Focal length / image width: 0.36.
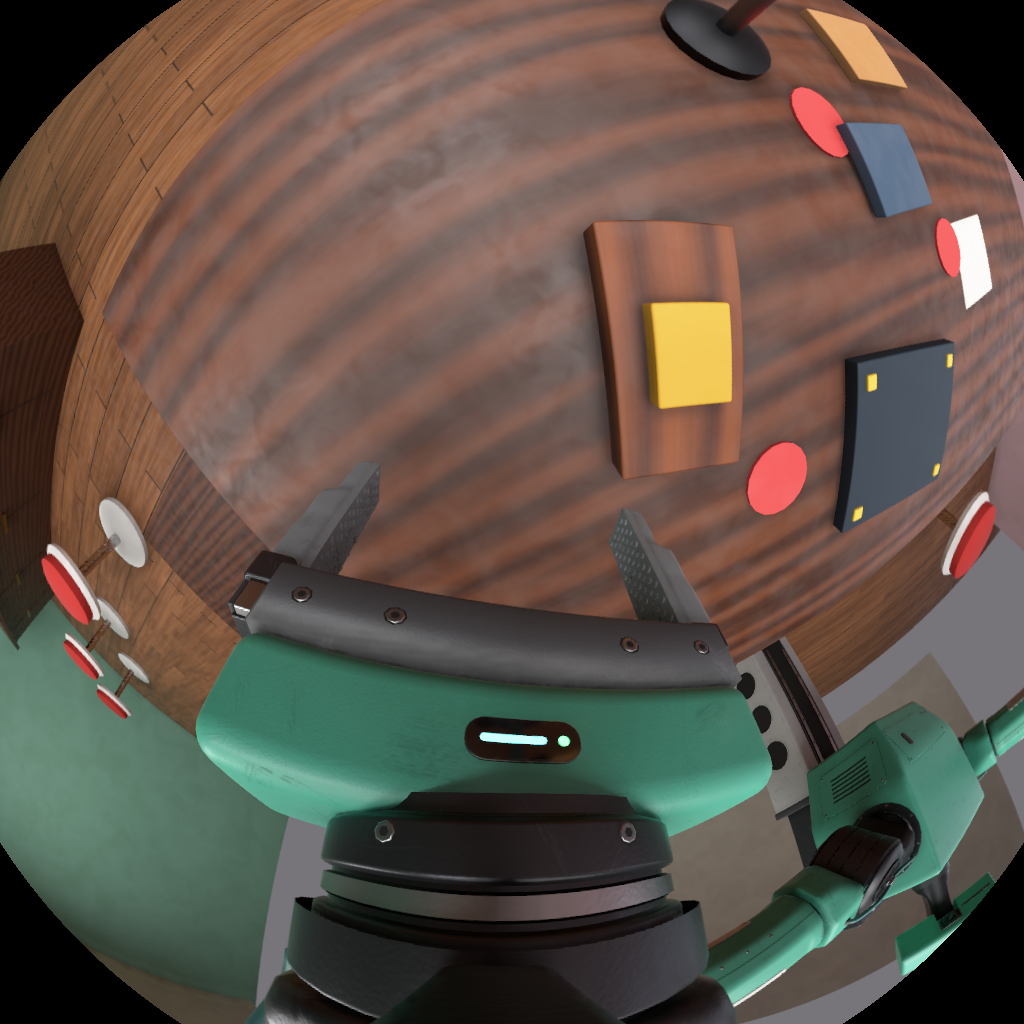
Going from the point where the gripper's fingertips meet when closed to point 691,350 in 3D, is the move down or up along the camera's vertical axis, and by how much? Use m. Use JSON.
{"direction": "up", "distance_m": 0.085}

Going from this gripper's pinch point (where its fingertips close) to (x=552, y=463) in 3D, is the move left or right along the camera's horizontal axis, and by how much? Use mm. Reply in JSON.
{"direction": "right", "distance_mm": 34}

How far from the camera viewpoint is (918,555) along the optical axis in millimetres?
1394

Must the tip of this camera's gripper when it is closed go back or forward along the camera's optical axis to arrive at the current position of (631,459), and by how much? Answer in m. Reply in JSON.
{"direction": "forward", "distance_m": 0.057}

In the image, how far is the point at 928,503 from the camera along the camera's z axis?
27.8 centimetres

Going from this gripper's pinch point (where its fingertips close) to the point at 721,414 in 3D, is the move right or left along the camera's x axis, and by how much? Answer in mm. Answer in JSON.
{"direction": "right", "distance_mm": 140}

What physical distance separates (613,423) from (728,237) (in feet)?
0.476

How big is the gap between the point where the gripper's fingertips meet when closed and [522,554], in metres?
0.137

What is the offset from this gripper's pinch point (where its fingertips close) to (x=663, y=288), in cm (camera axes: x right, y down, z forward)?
(9.0, -12.2, 0.3)

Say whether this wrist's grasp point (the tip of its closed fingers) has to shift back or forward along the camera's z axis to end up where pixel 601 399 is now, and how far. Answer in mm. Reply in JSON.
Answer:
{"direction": "forward", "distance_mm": 67}

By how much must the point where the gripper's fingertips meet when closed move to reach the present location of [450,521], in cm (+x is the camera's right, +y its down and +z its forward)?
(-4.2, 1.1, 11.4)

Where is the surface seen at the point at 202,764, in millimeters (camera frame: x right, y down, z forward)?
(-3955, 3226, 2684)

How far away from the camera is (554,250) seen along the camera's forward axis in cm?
18.2

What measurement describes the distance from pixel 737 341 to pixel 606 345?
85mm

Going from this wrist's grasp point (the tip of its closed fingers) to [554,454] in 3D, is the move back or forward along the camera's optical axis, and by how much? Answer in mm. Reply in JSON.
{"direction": "forward", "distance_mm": 88}

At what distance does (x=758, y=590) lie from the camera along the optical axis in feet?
1.084

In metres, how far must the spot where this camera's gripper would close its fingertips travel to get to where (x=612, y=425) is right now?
0.110

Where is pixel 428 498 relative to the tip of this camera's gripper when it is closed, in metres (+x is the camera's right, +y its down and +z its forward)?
(-0.057, -0.007, 0.104)

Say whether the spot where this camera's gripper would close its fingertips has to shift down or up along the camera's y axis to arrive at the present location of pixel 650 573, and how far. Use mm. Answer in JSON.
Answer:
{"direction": "down", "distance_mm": 26}

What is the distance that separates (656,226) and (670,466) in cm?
15.0
